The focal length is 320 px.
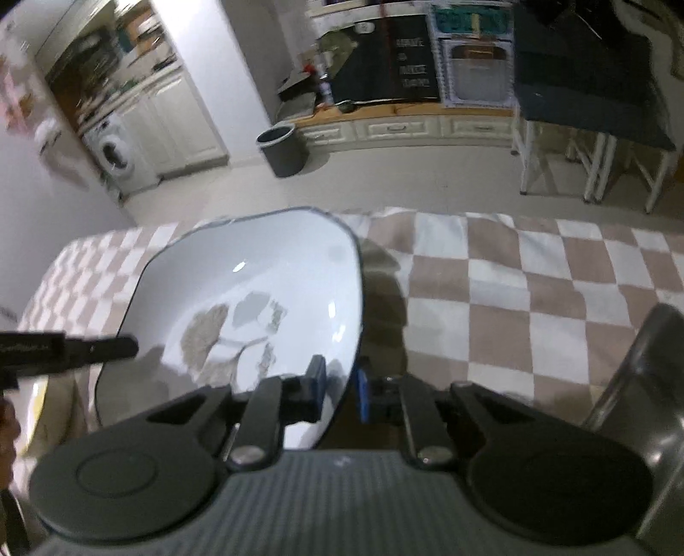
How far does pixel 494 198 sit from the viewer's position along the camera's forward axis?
1304 millimetres

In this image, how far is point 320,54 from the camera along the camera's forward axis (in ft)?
4.680

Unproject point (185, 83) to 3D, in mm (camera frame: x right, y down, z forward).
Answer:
(-1048, -1376, 1616)

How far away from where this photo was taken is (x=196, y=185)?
7.098ft

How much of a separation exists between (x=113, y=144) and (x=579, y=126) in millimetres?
3176

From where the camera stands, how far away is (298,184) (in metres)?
1.749

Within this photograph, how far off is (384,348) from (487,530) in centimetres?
18.1

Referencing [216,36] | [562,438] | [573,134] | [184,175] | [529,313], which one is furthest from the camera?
[184,175]

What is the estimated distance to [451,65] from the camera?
48.18 inches

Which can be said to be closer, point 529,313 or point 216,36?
point 529,313

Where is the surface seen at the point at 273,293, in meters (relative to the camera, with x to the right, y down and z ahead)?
(-0.047, 0.003, 0.218)

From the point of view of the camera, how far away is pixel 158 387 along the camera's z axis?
0.659ft

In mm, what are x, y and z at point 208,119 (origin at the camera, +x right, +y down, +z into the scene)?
(-932, -1183, 1863)

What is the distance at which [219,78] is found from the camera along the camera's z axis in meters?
1.540

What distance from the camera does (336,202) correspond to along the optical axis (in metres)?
1.558

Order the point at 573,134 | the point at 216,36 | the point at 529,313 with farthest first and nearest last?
the point at 216,36 > the point at 573,134 > the point at 529,313

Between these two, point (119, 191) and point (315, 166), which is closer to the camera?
point (315, 166)

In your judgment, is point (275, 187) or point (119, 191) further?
point (119, 191)

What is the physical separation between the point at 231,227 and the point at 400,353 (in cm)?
15.9

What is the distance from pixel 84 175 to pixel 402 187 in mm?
1401

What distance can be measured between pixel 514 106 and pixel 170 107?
2216mm

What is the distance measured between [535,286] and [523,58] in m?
1.502

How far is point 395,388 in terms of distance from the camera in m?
0.093
